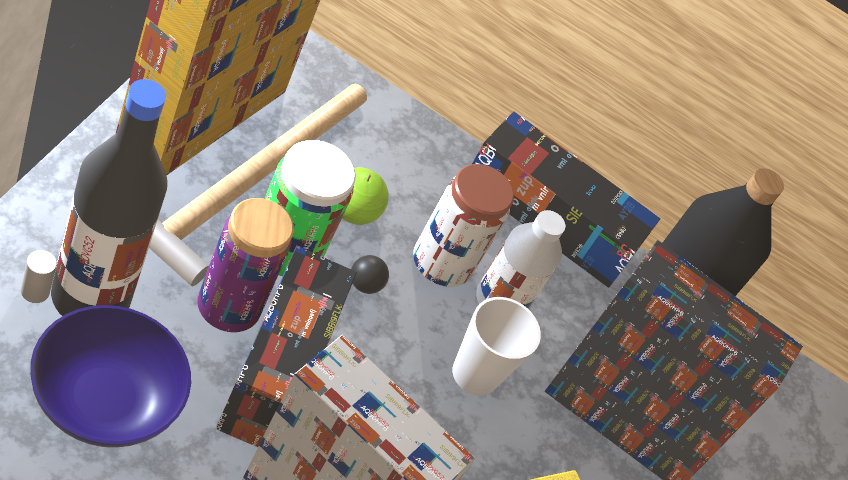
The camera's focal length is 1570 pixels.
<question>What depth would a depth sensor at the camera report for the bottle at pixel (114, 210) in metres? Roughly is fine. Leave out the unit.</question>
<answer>1.3</answer>
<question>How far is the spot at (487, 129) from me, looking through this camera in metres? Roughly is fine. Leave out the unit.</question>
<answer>2.3</answer>
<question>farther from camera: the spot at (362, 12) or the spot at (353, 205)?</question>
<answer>spot at (362, 12)</answer>
